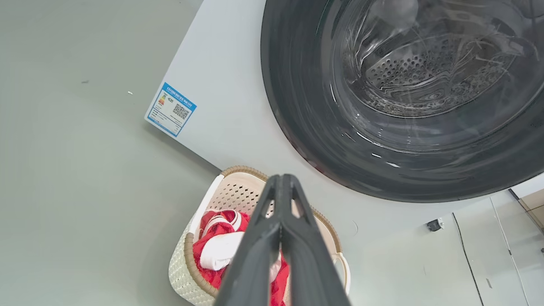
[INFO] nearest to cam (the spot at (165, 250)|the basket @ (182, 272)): The basket @ (182, 272).
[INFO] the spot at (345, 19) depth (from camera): 38.9 cm.
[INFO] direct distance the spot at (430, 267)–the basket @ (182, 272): 111.0 cm.
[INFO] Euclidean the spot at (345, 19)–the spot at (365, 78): 10.7 cm.
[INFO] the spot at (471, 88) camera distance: 42.7 cm.
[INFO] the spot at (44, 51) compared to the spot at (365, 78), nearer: The spot at (365, 78).
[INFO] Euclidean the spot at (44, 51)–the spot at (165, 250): 46.7 cm.
